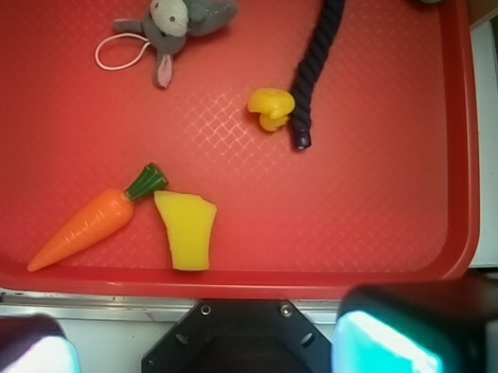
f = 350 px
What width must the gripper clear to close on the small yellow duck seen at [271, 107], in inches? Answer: 1.2 in
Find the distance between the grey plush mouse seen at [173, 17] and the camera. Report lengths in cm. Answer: 25.9 cm
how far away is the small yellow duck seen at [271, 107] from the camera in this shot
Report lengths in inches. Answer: 10.8 in
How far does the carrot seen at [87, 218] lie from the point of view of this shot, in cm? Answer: 26.0 cm
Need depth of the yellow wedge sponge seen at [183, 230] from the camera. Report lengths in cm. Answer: 25.6 cm
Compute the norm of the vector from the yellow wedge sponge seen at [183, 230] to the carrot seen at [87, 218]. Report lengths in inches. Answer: 2.9 in
